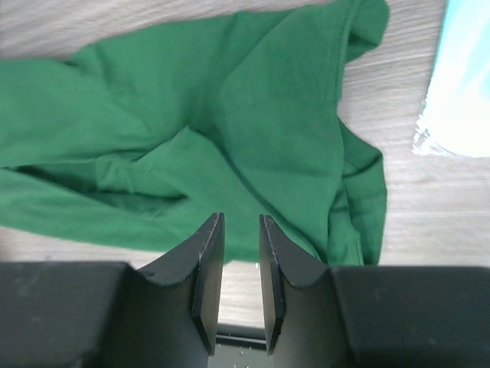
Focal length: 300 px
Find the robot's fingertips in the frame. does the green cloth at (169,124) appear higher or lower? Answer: higher
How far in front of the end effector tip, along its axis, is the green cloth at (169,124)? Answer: ~15.0 cm
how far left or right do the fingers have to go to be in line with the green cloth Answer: 7.3 cm to the left
